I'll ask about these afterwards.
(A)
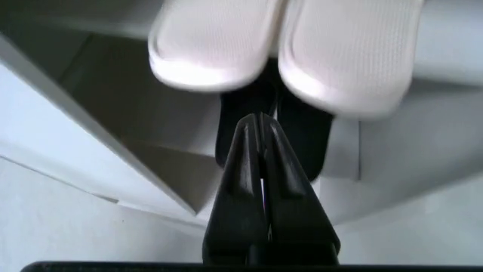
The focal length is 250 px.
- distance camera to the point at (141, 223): 64.5 centimeters.
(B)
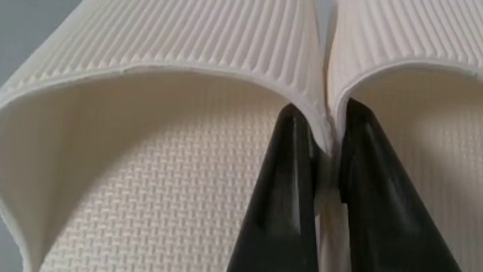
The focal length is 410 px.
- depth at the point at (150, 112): 24.5 centimeters.
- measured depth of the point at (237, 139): 24.7 centimeters.
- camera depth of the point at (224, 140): 24.8 centimeters.
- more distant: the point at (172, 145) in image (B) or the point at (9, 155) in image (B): The point at (172, 145) in image (B).
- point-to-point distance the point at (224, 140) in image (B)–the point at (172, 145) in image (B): 3.1 centimeters.
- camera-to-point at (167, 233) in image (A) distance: 62.5 centimeters.
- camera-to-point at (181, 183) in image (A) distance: 57.4 centimeters.
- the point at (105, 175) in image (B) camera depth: 23.2 centimeters.
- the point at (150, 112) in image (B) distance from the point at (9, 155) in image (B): 7.2 centimeters.
